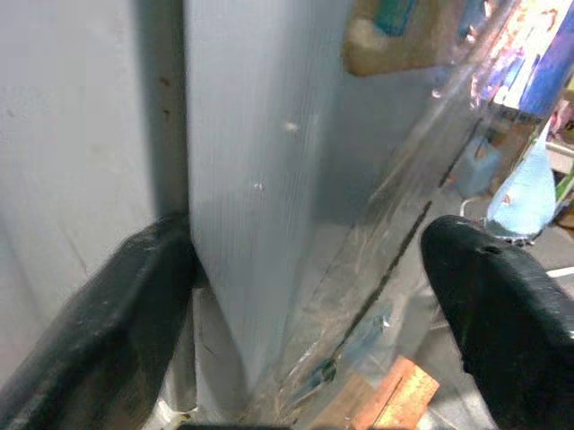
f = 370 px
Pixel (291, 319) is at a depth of 3.7 in.
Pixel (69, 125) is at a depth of 3.4 in.
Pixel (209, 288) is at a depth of 3.5 in.
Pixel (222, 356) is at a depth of 4.0 in.
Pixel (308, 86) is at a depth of 2.5 in.
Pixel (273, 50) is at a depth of 2.3 in.
